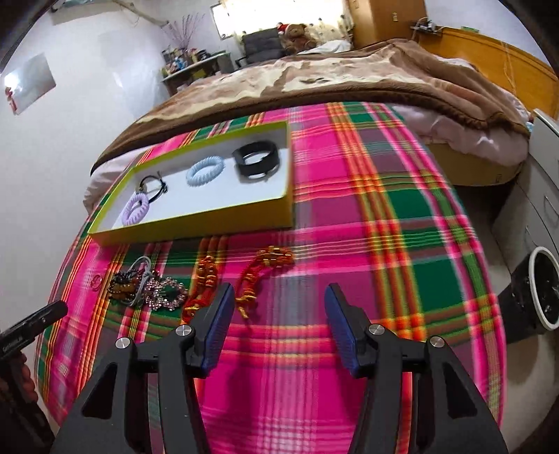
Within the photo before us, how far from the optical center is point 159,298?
0.506 ft

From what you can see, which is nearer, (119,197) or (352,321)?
(352,321)

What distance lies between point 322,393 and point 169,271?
0.159 metres

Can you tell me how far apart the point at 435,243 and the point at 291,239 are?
0.385 feet

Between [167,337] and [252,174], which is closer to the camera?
[167,337]

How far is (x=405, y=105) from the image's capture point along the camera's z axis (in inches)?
14.80

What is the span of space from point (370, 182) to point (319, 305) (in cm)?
12.7

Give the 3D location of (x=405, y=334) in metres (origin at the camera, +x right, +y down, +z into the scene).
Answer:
(0.079, 0.062, 0.106)

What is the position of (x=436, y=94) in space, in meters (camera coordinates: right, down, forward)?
(0.401, -0.352, 0.341)

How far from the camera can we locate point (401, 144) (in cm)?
21.5

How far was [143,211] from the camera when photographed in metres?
0.240

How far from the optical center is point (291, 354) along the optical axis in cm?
11.7

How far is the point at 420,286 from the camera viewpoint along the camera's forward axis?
12.1cm

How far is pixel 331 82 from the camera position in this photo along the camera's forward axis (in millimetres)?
659

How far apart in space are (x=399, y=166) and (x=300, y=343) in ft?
0.633

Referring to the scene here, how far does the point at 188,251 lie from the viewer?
0.188 m

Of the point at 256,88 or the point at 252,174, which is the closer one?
the point at 252,174

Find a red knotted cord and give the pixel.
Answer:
(249, 285)
